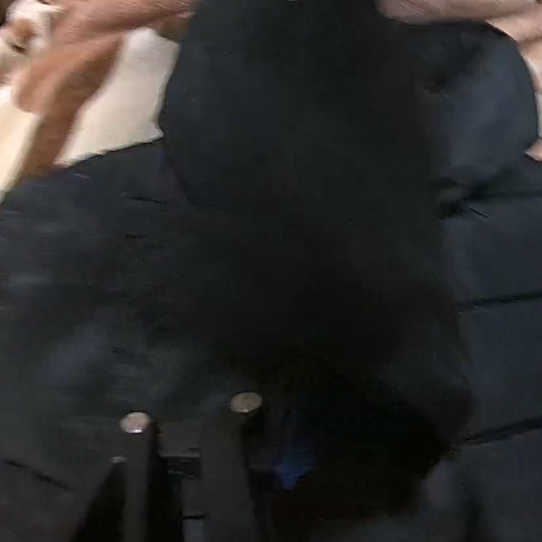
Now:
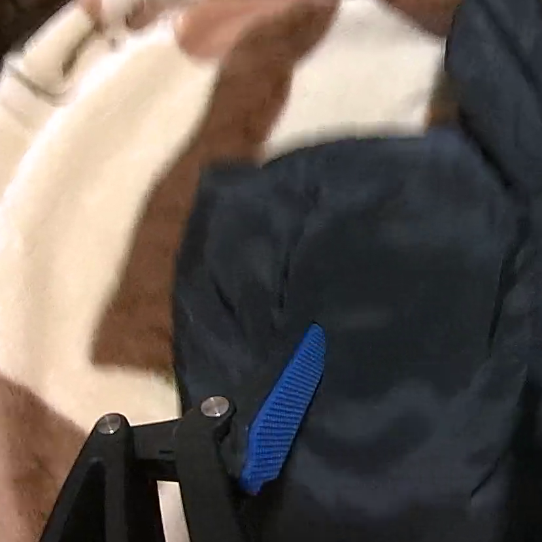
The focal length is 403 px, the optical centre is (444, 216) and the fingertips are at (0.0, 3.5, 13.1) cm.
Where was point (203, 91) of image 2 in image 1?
[21, 139]
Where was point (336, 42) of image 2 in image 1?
[117, 80]
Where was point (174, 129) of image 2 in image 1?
[3, 171]
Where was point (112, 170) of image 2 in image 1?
out of view
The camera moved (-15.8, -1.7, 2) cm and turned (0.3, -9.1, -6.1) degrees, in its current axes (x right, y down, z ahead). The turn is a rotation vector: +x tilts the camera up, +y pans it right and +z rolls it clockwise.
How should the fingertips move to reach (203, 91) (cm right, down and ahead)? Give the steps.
In image 1: (21, 139)
Lens distortion: too large to triangulate
Estimated depth ≈ 23.3 cm
Right of the camera ≈ -16.7 cm
Down from the camera ≈ -8.7 cm
From the fingertips = (right, down, depth) - fingertips = (-16.7, -8.7, 23.3) - (0.0, 3.5, 13.1) = (-16.7, -12.2, 10.2) cm
Is that point where the fingertips would close? no
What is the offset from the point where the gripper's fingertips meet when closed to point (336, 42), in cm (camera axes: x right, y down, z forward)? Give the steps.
In image 1: (117, 80)
Lens distortion: too large to triangulate
Estimated depth ≈ 29.3 cm
Right of the camera ≈ -8.6 cm
Down from the camera ≈ -14.0 cm
From the fingertips = (right, down, depth) - fingertips = (-8.6, -14.0, 29.3) - (0.0, 3.5, 13.1) = (-8.6, -17.5, 16.2) cm
Is that point where the fingertips would close? no
